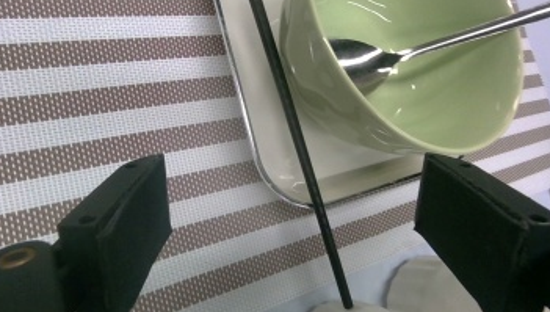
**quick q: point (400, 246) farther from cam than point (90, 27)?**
yes

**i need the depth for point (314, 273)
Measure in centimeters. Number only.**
17.6

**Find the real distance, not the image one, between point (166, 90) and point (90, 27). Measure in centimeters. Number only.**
4.3

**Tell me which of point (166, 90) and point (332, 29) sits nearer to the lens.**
point (166, 90)

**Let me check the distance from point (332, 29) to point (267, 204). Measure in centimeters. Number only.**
10.4

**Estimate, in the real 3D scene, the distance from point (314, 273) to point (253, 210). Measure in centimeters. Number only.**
4.6

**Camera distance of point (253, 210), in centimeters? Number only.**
16.7

